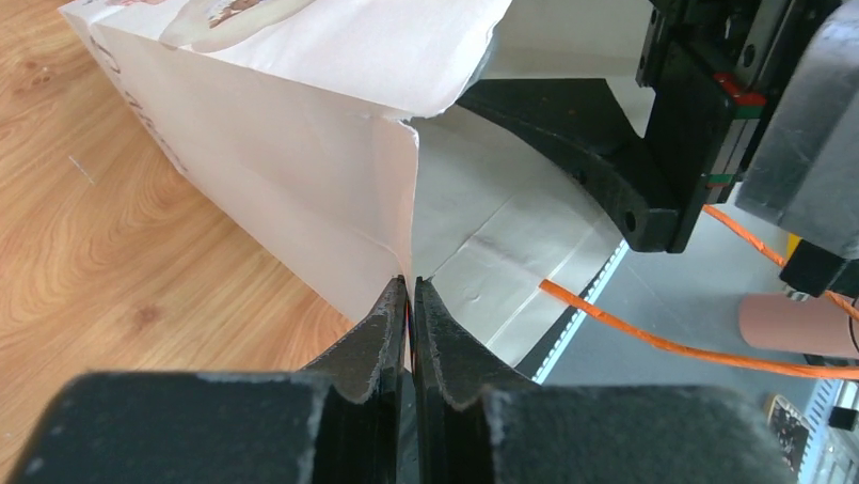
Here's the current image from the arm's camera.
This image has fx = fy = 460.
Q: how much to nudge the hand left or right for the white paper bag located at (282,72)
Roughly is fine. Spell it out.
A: left: four centimetres
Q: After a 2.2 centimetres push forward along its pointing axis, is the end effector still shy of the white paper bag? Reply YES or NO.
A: YES
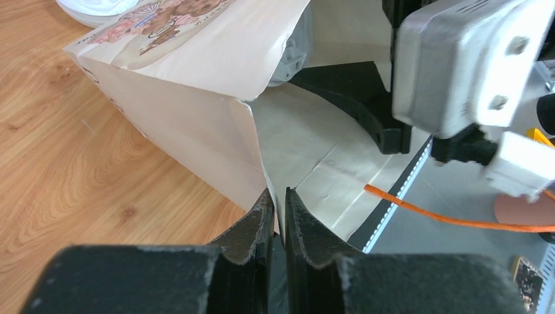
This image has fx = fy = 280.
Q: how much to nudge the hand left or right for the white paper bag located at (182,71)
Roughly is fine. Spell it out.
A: left: five centimetres
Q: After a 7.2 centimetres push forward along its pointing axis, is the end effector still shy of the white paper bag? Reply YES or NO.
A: NO
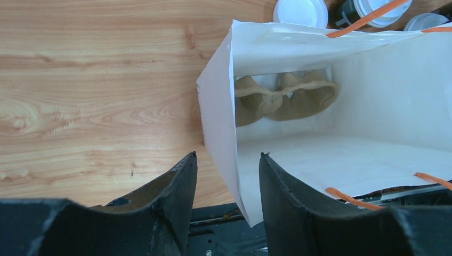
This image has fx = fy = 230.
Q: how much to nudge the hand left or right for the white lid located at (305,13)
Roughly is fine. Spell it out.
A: right: thirteen centimetres
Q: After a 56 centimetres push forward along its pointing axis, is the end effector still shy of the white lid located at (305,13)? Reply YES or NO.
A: NO
